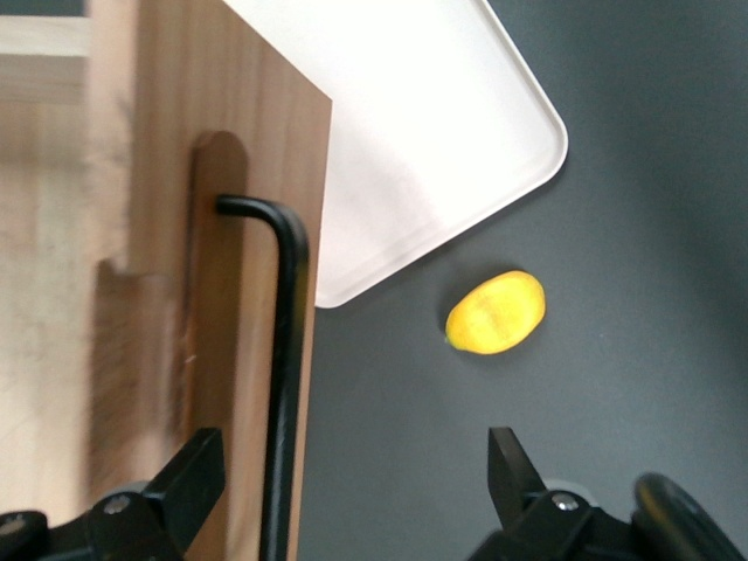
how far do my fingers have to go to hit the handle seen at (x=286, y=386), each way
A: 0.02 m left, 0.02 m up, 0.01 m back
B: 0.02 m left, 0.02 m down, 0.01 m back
A
